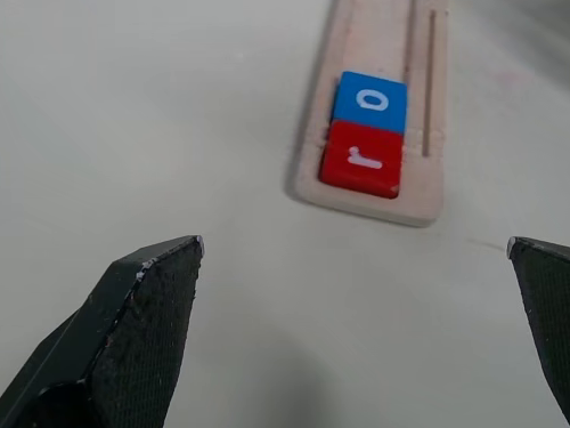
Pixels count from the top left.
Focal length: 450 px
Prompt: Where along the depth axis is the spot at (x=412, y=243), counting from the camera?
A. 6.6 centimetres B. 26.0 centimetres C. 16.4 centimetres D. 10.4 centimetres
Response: C. 16.4 centimetres

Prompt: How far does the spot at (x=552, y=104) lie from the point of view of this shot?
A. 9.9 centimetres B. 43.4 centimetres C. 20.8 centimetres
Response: C. 20.8 centimetres

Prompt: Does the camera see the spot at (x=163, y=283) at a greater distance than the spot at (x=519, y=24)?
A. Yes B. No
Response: B. No

